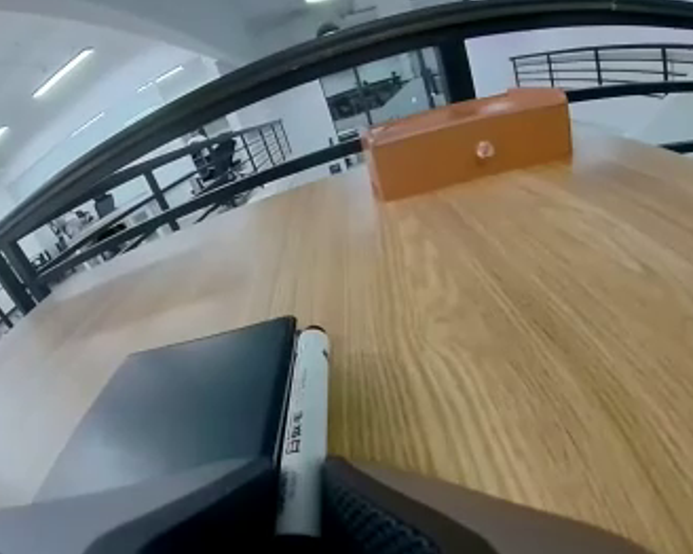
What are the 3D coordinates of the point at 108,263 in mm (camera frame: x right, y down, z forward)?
(-574, -43, 653)

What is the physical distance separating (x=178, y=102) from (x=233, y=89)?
0.424 feet

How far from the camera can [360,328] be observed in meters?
0.193

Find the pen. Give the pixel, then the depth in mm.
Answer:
(303, 411), 117 mm

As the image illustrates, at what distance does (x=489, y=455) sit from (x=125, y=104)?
19.655 ft

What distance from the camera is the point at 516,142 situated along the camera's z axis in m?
0.347

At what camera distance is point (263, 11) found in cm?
464.7

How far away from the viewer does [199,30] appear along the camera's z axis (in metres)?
3.055

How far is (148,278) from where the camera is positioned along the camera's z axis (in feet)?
1.388

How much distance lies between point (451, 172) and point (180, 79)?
5.590m

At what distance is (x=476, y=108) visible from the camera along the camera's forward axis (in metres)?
0.439

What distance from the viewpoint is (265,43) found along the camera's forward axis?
17.036 ft

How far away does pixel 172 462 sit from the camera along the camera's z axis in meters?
0.122

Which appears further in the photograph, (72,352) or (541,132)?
(541,132)

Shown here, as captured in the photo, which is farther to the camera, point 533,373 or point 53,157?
point 53,157

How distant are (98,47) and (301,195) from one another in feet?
17.695

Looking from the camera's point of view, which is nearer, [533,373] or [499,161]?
[533,373]

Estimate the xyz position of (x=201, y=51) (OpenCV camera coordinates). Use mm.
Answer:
(-1757, -2940, 3419)
